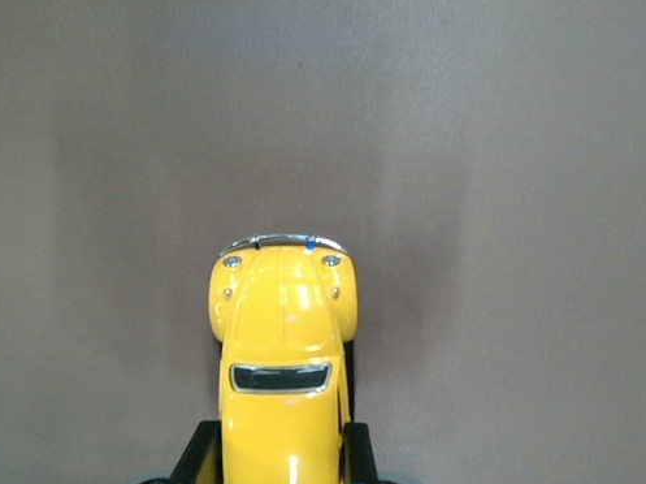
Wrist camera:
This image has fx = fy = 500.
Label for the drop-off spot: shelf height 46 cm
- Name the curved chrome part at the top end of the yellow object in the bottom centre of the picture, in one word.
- Bumper
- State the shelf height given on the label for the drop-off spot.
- The shelf height is 46 cm.
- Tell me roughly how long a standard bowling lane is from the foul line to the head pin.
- About 18 metres (60 feet)
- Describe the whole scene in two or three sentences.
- A shiny yellow toy car sits at the bottom centre of the picture, seen from above between two dark gripper fingers. The rest of the view is a plain grey-brown surface with soft shadows.
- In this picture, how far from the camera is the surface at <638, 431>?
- approximately 16.7 centimetres
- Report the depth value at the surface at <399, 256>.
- approximately 16.6 centimetres
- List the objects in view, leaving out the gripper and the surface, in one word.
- Car
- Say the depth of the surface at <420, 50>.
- approximately 16.2 centimetres
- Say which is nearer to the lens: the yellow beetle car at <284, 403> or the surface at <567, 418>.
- the yellow beetle car at <284, 403>
